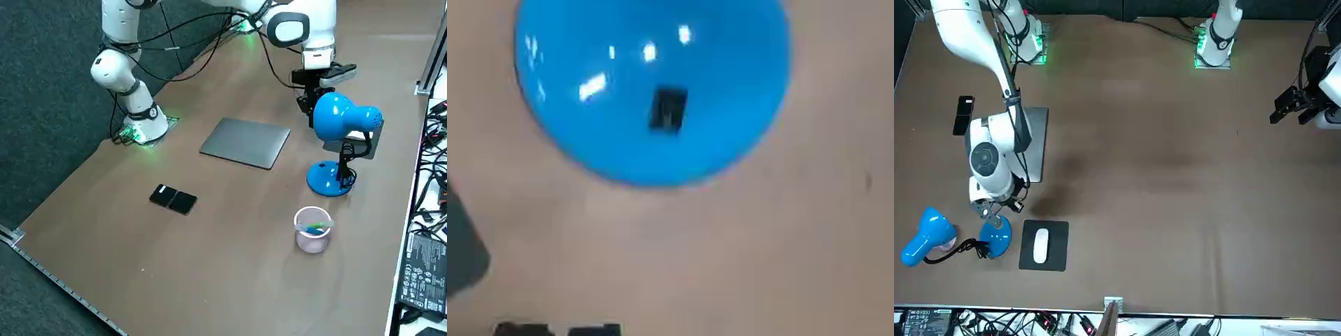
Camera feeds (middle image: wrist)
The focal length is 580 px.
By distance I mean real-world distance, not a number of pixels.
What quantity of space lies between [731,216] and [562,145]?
93 mm

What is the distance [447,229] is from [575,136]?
0.074 metres

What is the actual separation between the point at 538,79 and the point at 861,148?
175 mm

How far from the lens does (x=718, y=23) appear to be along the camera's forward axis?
297 millimetres

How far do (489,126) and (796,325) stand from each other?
185 mm

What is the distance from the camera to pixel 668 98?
0.848 feet

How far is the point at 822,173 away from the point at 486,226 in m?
0.174

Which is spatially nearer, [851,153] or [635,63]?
[635,63]

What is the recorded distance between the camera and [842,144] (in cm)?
32.1

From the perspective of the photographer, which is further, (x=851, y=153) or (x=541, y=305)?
(x=851, y=153)

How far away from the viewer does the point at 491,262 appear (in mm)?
265

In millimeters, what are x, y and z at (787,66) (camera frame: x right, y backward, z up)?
(58, -303, 51)

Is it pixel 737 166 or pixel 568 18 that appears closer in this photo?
pixel 568 18

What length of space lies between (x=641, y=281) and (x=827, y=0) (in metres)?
0.178

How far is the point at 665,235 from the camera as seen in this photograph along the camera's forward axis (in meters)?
0.291

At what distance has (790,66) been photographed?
31.5cm

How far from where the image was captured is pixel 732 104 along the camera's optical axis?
296mm

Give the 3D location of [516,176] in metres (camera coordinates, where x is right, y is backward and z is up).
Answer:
(-0.073, -0.271, -0.004)

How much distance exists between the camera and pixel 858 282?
31.9 centimetres

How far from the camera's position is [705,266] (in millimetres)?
296

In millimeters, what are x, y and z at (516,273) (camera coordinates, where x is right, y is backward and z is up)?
(-73, -269, -50)
